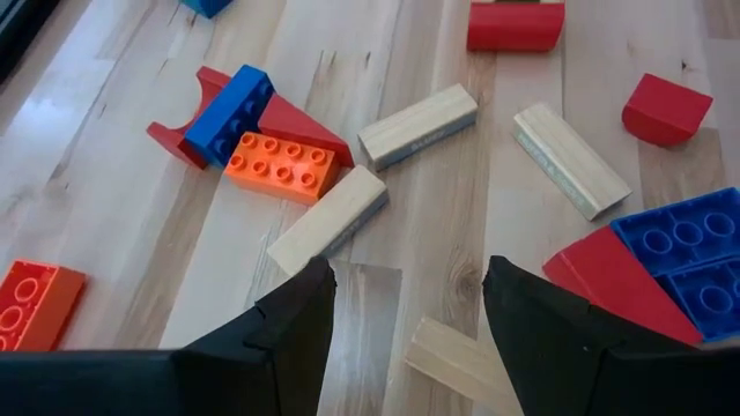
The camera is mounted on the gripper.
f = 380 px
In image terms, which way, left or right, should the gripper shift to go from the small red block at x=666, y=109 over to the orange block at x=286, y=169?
left

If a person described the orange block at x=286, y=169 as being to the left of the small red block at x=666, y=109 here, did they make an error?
no

